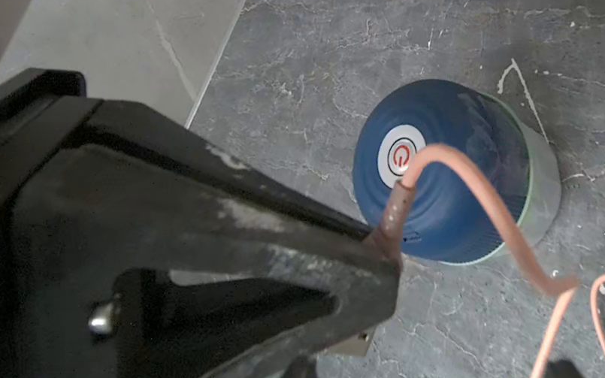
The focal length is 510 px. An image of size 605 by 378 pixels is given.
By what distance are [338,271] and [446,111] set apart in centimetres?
12.5

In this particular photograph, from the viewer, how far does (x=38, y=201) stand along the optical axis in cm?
10.5

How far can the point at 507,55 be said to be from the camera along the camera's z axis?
32.1 centimetres

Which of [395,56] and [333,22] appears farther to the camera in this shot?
[333,22]

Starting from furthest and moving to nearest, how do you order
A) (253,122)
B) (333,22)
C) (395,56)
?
(253,122) → (333,22) → (395,56)

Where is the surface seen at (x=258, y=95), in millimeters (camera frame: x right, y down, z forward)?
(-39, -88, 521)

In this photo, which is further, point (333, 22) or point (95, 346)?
point (333, 22)

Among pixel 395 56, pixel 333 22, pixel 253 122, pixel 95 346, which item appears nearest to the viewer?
pixel 95 346

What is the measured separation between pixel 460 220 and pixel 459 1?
0.661 ft

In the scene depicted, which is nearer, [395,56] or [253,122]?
[395,56]

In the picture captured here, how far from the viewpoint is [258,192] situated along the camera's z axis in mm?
131

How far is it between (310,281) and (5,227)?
0.189 feet

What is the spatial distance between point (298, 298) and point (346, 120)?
0.310 m

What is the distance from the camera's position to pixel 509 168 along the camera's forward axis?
22.5cm

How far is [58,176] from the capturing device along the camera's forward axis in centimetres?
11.0

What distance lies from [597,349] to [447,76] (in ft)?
0.635

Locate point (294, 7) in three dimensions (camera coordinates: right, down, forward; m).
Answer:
(-0.007, -0.169, 0.500)

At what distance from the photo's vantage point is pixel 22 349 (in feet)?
0.369

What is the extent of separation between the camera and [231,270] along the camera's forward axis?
4.74 inches

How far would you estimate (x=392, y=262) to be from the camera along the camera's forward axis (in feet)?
0.425

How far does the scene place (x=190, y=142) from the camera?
0.451ft

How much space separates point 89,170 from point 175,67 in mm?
578

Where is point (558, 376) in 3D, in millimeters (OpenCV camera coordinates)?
(43, 30, 83)
